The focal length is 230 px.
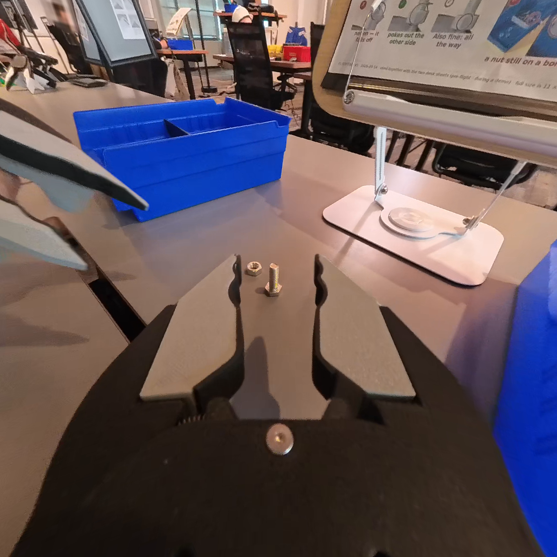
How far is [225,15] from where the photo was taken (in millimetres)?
3967

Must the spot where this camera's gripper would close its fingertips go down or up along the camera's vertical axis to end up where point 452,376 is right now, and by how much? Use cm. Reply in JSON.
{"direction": "down", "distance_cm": 4.3}

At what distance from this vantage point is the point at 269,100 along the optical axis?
2441 millimetres

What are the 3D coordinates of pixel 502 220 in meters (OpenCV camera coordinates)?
(0.358, -0.093, 0.373)

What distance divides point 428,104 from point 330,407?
0.282 m

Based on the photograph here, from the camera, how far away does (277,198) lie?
1.326ft

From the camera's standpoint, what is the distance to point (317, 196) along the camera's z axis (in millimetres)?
413

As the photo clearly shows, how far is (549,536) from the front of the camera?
92mm

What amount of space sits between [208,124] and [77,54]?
229.05 inches

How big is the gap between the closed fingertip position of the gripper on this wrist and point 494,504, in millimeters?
129

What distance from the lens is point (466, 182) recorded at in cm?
158.6

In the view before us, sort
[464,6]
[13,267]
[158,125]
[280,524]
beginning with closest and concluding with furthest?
[280,524]
[464,6]
[13,267]
[158,125]

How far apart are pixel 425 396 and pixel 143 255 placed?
1.039ft

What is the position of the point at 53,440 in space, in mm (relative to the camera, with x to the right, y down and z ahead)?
(-153, 110, 159)

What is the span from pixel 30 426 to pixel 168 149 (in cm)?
30.0

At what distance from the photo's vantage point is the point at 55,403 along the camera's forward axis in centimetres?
17.5

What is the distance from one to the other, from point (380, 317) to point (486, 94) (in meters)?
0.241

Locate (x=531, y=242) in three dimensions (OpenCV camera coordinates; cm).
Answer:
(36.1, -5.2, 33.3)

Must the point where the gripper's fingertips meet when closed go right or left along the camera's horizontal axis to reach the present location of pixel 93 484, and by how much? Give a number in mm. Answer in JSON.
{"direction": "left", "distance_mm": 36}

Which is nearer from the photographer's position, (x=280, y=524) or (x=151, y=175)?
(x=280, y=524)

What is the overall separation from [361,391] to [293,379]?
0.456 feet

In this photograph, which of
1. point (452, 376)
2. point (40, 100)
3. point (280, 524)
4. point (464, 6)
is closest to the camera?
point (280, 524)

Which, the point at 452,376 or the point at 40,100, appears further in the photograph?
the point at 40,100

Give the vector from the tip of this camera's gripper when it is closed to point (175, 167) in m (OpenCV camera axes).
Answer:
(-0.139, -0.136, 0.165)

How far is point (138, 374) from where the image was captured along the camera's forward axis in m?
0.066

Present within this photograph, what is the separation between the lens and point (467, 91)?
202 millimetres

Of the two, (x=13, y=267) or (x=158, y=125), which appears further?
(x=158, y=125)
